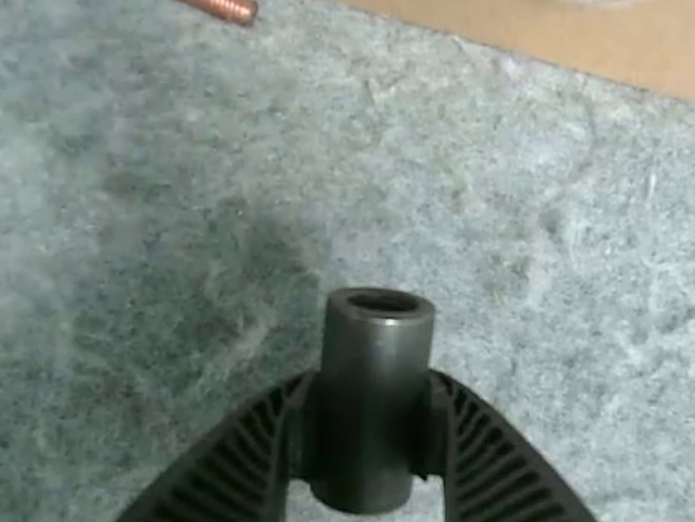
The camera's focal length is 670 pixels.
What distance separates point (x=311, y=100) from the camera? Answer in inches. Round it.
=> 8 inches.
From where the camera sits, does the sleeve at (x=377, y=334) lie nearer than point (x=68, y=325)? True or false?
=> True.
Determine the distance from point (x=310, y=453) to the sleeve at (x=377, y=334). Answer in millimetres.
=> 25 millimetres.
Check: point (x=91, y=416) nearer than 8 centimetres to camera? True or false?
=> False.
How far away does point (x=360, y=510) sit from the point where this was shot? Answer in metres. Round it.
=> 0.12 metres.
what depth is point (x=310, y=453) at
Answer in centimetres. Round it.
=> 12 centimetres.
